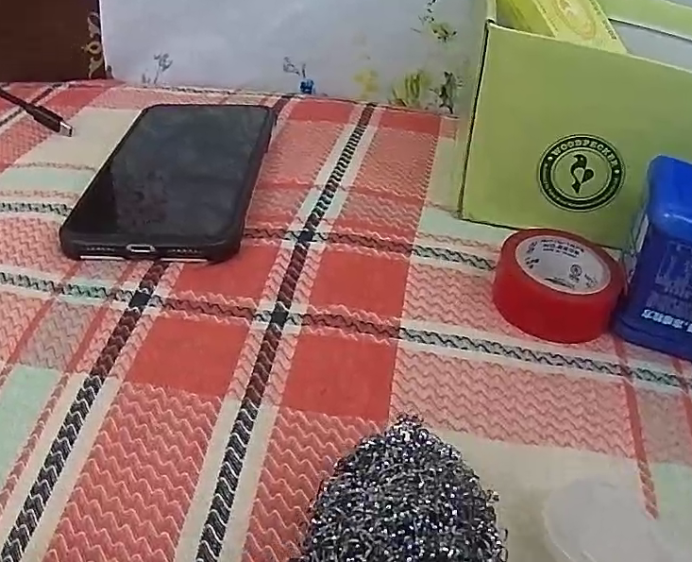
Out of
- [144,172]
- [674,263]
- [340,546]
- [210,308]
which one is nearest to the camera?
[340,546]

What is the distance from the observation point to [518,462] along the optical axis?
0.196 m

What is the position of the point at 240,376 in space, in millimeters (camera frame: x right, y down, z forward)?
(-33, 29, 218)

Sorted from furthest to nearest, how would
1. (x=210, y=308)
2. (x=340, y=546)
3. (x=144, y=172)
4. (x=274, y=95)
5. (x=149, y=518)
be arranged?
(x=274, y=95)
(x=144, y=172)
(x=210, y=308)
(x=149, y=518)
(x=340, y=546)

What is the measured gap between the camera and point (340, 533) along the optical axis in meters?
0.131

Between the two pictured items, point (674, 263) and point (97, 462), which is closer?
point (97, 462)

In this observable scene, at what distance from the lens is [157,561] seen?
16.2 cm

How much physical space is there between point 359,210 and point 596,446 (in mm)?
145

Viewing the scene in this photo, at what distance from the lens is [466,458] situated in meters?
0.195

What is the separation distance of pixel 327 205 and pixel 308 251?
0.036 m

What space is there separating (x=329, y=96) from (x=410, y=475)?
340 mm

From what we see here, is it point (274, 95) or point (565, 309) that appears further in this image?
point (274, 95)

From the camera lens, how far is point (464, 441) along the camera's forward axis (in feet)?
0.660

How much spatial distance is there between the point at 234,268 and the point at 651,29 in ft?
0.943

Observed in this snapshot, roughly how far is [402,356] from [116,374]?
9.3 cm

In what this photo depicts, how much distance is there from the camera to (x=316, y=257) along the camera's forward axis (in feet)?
0.883

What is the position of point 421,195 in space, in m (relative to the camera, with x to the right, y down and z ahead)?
(0.034, -0.039, 0.316)

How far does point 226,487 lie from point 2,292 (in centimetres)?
12.7

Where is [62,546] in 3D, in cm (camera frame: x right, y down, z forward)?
(-7.4, 6.5, 16.1)

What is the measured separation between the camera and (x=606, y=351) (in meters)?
0.240

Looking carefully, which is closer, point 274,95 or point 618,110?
point 618,110

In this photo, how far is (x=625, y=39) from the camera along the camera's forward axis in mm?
381

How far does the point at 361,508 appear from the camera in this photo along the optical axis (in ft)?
0.443
